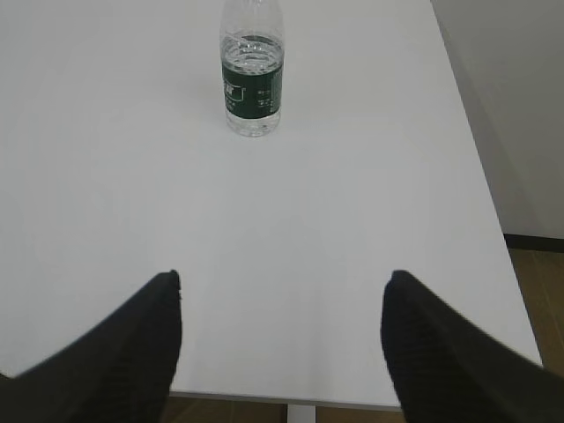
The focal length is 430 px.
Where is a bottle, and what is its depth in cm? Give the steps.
Position in the image: (252, 75)
Edges: (221, 68), (283, 68)
Size in pixels = 283 − 221 = 62 px
True size ≈ 5.8 cm
Distance = focal length × true size ÷ size in pixels = 430 × 5.8 ÷ 62 = 40.2 cm
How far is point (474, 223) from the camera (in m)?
0.414
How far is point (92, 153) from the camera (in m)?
0.425
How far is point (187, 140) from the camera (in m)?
0.447
